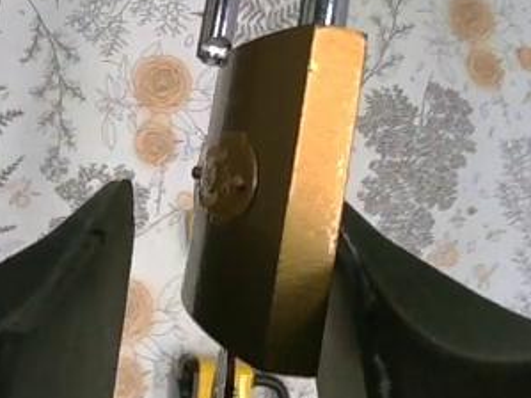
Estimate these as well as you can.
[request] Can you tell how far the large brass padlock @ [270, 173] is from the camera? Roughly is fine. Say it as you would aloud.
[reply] Eleven centimetres.
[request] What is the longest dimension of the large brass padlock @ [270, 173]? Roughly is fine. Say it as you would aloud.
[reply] Five centimetres.
